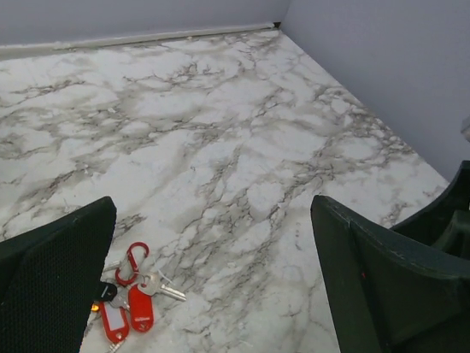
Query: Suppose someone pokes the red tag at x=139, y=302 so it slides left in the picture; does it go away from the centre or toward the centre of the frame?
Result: away from the centre
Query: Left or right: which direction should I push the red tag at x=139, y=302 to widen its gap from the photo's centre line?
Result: left
